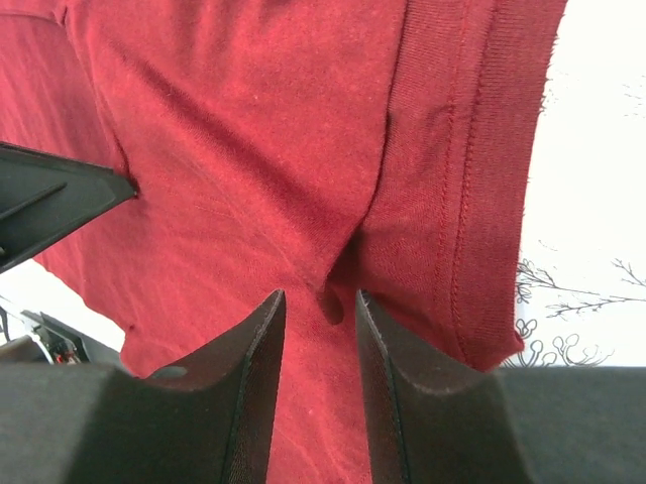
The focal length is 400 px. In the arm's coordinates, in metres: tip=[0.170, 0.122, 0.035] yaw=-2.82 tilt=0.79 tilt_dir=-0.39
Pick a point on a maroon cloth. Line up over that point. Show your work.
Maroon cloth: pixel (319, 150)
Going straight down, the gripper lands at: (346, 279)
Error right in the image ~ -0.015 m
Error up in the image ~ 0.050 m
Image right, in the arm's axes = (cos(yaw), sin(yaw)) = (cos(-2.82), sin(-2.82)) = (-0.949, -0.316)
Image up, in the arm's axes = (-sin(yaw), cos(yaw)) = (0.316, -0.949)
Move = error right * image right + error up * image up = -0.015 * (-0.949, -0.316) + 0.050 * (0.316, -0.949) = (0.030, -0.043) m
Target = tip + move = (0.170, 0.122) + (0.030, -0.043) = (0.200, 0.079) m
Length of the move = sqrt(0.030**2 + (-0.043)**2) = 0.052 m
Already lined up (within 0.02 m)? 0.052 >= 0.02, so no
